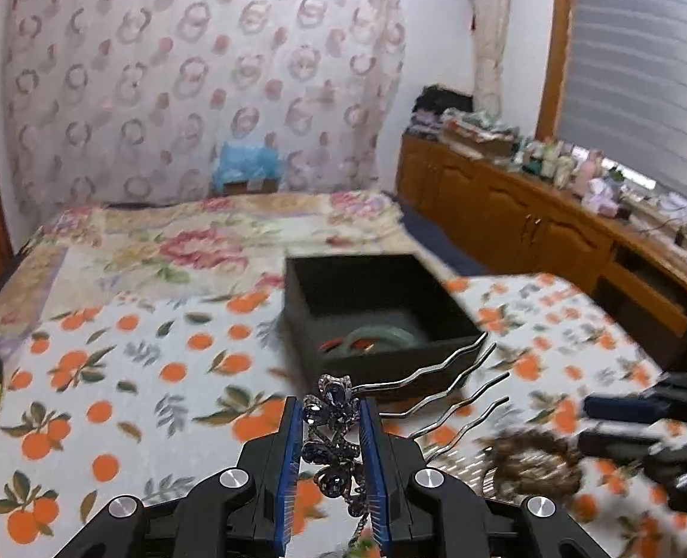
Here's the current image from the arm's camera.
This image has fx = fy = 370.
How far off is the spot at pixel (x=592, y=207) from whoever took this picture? I'd say 1.216 m.
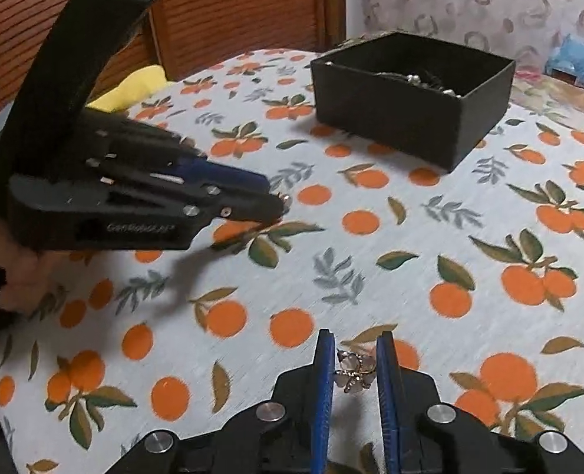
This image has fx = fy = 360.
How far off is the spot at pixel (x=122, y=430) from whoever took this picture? I'd say 0.138 m.
